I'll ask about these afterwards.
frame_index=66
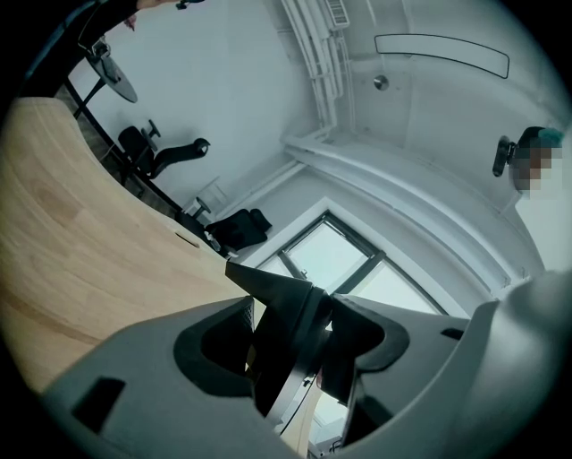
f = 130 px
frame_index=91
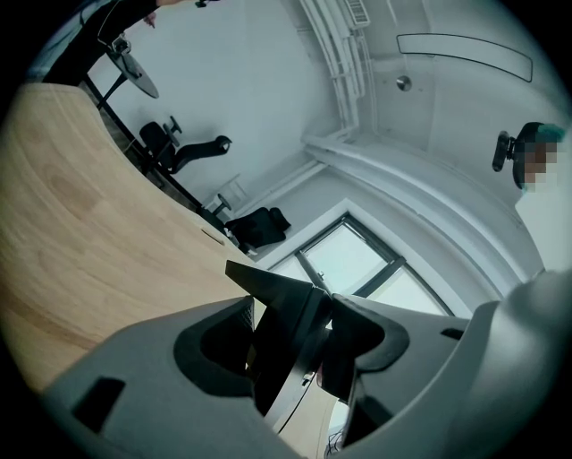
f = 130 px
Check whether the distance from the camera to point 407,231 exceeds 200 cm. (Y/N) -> N
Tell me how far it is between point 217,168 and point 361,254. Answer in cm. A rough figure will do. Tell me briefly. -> Around 220 cm.
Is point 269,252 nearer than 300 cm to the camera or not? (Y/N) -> Y
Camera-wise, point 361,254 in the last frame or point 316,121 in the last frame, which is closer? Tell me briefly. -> The closer one is point 361,254 in the last frame.
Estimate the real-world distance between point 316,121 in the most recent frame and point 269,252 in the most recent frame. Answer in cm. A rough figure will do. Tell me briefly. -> Looks like 219 cm.
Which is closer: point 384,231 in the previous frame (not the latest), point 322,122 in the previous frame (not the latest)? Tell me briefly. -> Point 384,231 in the previous frame (not the latest).
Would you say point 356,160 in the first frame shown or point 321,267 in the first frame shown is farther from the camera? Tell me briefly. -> It would be point 321,267 in the first frame shown.
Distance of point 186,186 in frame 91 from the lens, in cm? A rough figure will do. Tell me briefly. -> Point 186,186 in frame 91 sits about 160 cm away.
